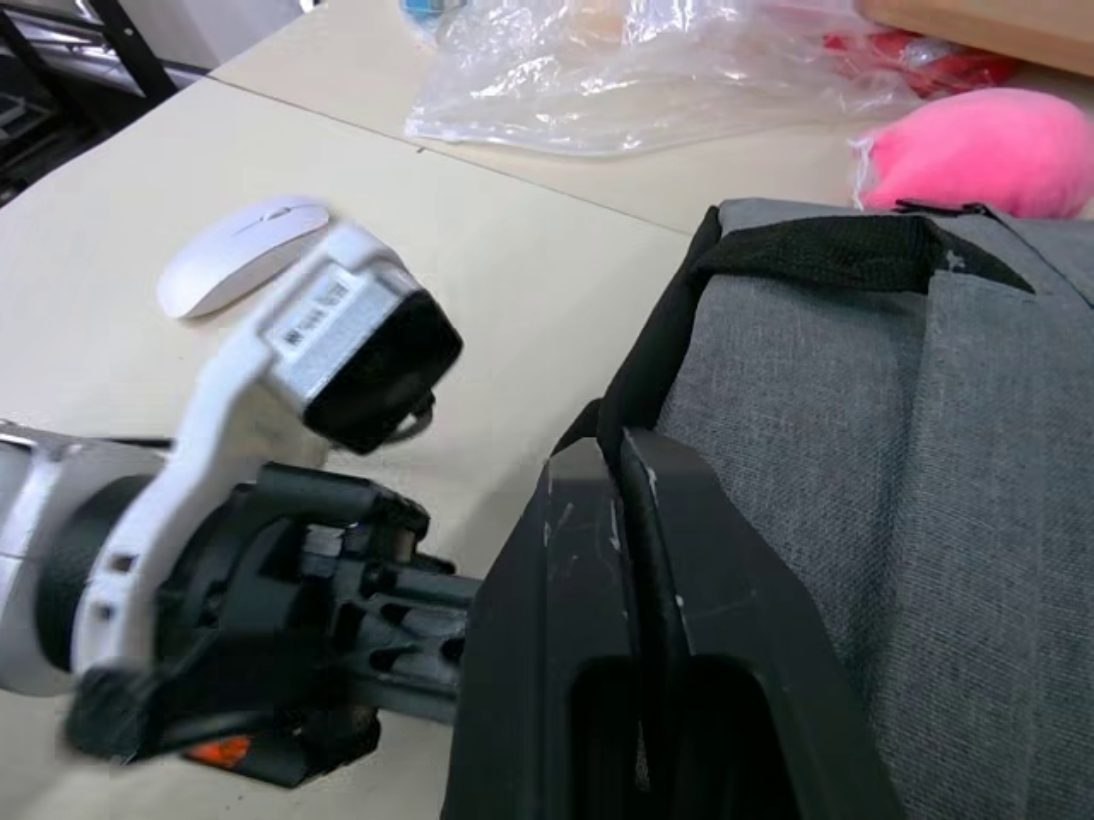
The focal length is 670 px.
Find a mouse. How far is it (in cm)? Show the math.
Pixel: (264, 238)
Edges: (158, 302), (321, 204)
Span in the image = √((321 - 158)² + (302 - 204)²) = 190 px
Real span ≈ 10.5 cm
Depth = focal length × real span / span in the image = 670 × 10.5 / 190 = 37.0 cm
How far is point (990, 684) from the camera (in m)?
0.086
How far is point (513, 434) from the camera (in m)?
0.273
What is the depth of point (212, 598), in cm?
11.9
